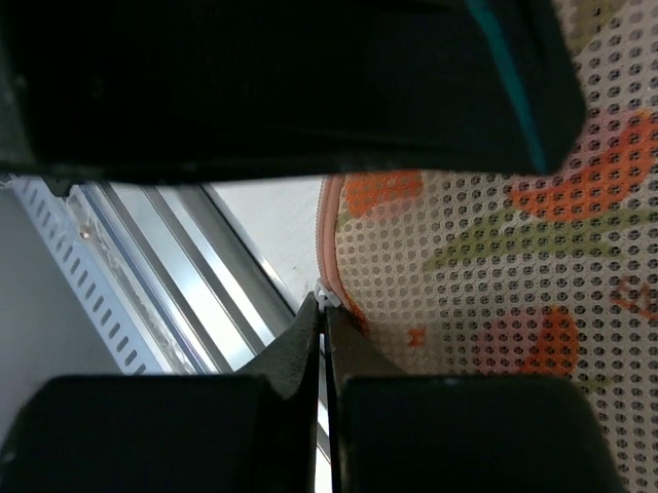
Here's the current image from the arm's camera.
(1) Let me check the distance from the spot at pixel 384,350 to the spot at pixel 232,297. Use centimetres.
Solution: It's about 12.2 cm.
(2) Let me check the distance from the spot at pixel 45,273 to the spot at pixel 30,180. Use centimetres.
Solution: It's about 7.0 cm.
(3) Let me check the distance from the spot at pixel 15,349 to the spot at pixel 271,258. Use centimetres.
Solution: It's about 26.6 cm.
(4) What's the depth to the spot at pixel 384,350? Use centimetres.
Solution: That's 11.1 cm.
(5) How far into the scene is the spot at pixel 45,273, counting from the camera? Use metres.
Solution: It's 0.299 m away.
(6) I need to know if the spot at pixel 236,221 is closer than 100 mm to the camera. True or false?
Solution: False.
